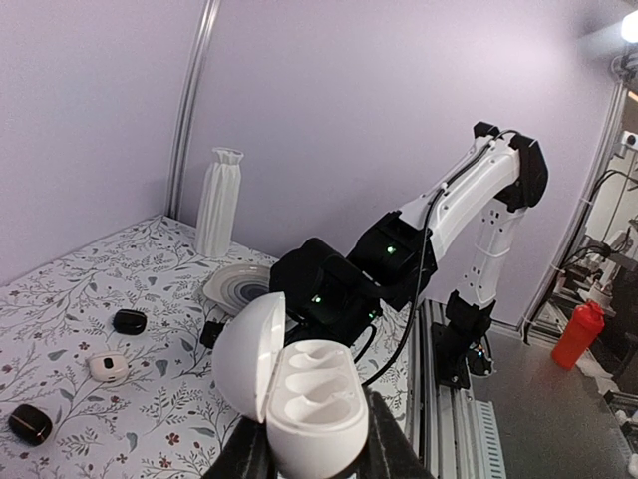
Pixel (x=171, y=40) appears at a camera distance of sixty-seven centimetres.
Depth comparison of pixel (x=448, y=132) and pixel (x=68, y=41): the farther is pixel (x=448, y=132).
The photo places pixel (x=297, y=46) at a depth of seventy-one centimetres.
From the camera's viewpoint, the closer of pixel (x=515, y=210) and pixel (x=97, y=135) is pixel (x=515, y=210).
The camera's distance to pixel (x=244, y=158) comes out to eighty-three centimetres.
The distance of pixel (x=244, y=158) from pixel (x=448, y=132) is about forty-nine centimetres.
